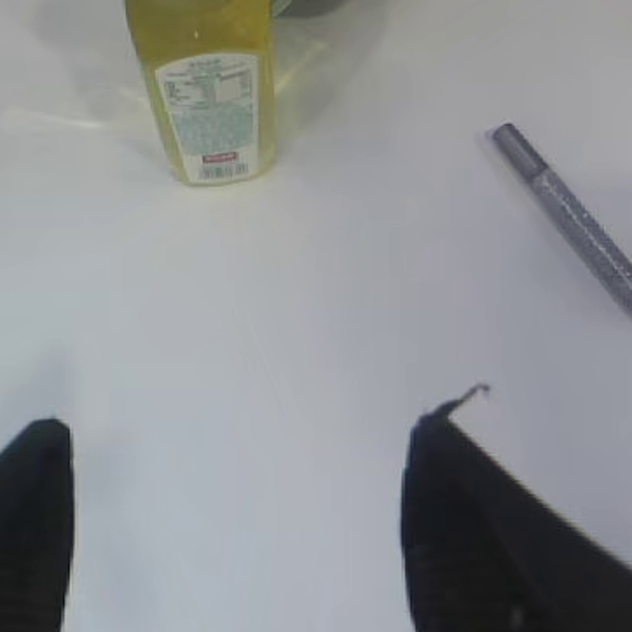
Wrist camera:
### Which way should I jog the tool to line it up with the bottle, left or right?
I'd say left.

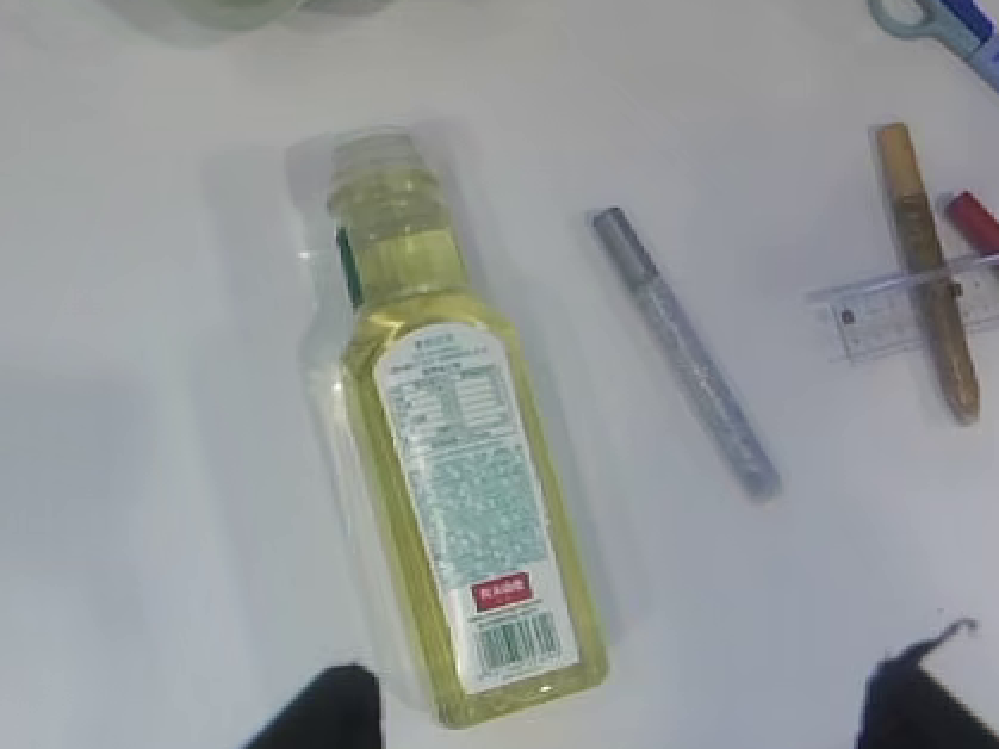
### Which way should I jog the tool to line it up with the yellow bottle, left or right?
I'd say left.

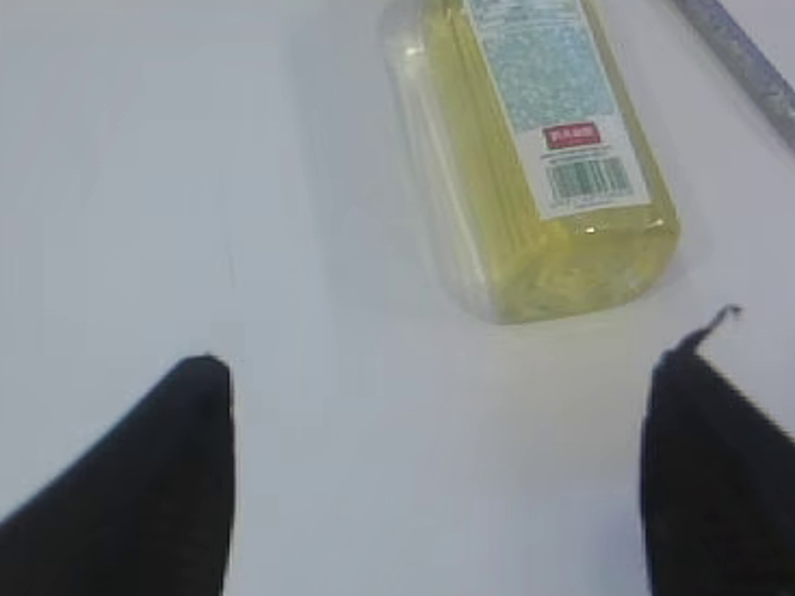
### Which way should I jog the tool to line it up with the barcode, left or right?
I'd say right.

